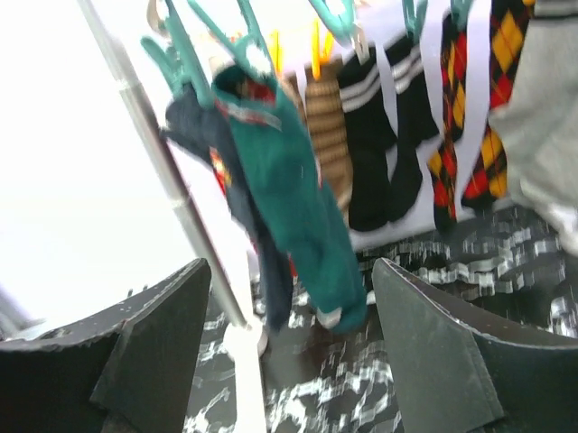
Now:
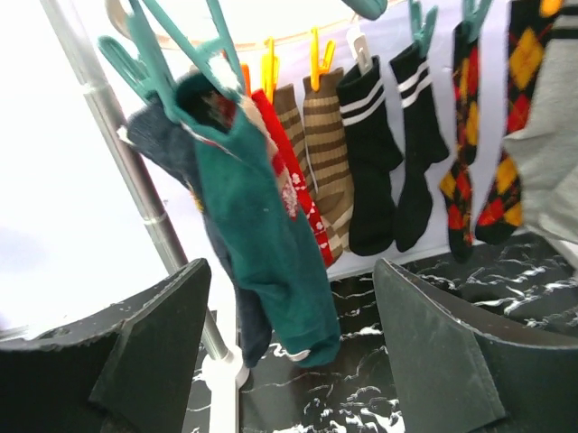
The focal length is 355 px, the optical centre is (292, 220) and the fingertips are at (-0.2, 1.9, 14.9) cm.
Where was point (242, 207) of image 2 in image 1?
[281, 173]
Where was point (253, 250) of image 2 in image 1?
[290, 212]
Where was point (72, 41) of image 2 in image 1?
[108, 42]
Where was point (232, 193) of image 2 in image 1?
[271, 161]
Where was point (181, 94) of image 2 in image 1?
[221, 78]
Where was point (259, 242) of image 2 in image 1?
[296, 204]
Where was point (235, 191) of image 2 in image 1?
[274, 159]
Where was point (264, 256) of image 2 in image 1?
[300, 218]
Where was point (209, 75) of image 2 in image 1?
[245, 61]
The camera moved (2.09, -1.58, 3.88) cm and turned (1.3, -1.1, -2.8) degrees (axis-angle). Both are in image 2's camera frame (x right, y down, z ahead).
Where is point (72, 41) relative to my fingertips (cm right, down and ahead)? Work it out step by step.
Same point in image 1: (108, 42)
Lens distortion: small
With the camera's turn undone = (108, 42) rotated by (-1.3, 1.1, 2.8) degrees = (127, 45)
Disparity in x = 127 - 72 = 55 px
Pixels from centre = 127 - 292 = -165 px
Depth = (focal length * move right - pixels from centre * move ahead) / disparity = (355 * 2.09 - (-165) * 3.88) / 55 = (741.95 - (-640.2)) / 55 = 1382.15 / 55 = 25.1 cm
Right of the camera: about -15.8 cm
Down from the camera: about -12.8 cm
From the fingertips = (right, down, depth) - fingertips = (-15.8, -12.8, 25.1) - (-0.2, 1.9, 14.9) = (-15.6, -14.7, 10.2) cm
Is that point where the fingertips would close? no
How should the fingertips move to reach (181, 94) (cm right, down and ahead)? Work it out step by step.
Same point in image 1: (221, 78)
Lens distortion: small
With the camera's turn undone = (221, 78) rotated by (-1.3, 1.1, 2.8) degrees = (235, 85)
Disparity in x = 235 - 181 = 54 px
Pixels from centre = 235 - 292 = -57 px
Depth = (focal length * move right - pixels from centre * move ahead) / disparity = (355 * 2.09 - (-57) * 3.88) / 54 = (741.95 - (-221.16)) / 54 = 963.11 / 54 = 17.8 cm
Right of the camera = (x - centre x) * depth / focal length = (181 - 292) * 17.8 / 355 = -5.6 cm
Down from the camera = (y - centre y) * depth / focal length = (94 - 220) * 17.8 / 355 = -6.3 cm
From the fingertips = (right, down, depth) - fingertips = (-5.6, -6.3, 17.8) - (-0.2, 1.9, 14.9) = (-5.4, -8.2, 2.9) cm
Is that point where the fingertips would close? no
